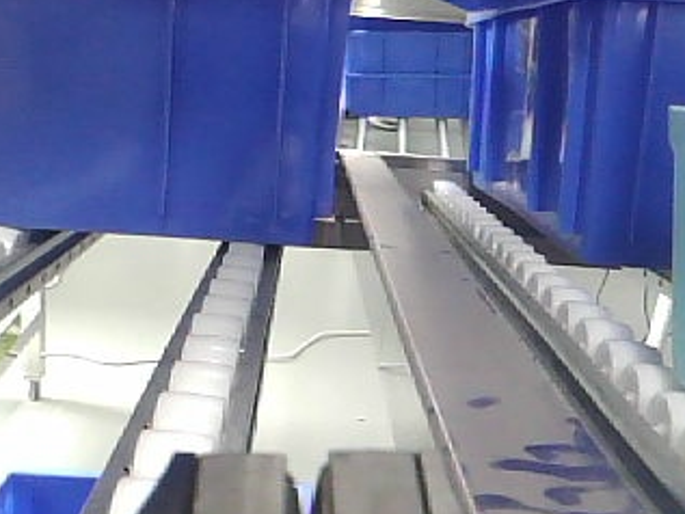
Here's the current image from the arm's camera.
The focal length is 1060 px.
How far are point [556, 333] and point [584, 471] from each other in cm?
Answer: 22.0 cm
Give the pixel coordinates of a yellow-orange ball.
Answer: no yellow-orange ball in this image
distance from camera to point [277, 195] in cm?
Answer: 64.8 cm
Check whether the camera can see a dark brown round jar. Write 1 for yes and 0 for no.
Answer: 0
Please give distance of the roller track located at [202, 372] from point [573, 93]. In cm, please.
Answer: 33.4 cm
